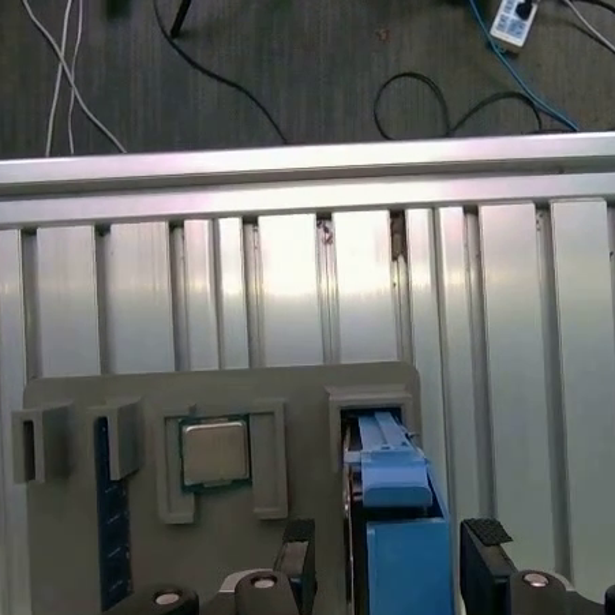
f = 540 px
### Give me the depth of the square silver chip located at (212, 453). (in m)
Estimated at 0.272 m.

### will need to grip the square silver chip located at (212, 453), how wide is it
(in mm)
Best guess: 32 mm.

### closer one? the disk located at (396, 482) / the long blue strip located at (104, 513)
Looks like the disk.

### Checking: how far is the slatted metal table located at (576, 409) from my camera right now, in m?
Roughly 0.296 m from the viewpoint.

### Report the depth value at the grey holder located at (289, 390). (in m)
Around 0.283 m.

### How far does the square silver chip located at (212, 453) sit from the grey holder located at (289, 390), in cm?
I'd say 5.0 cm.

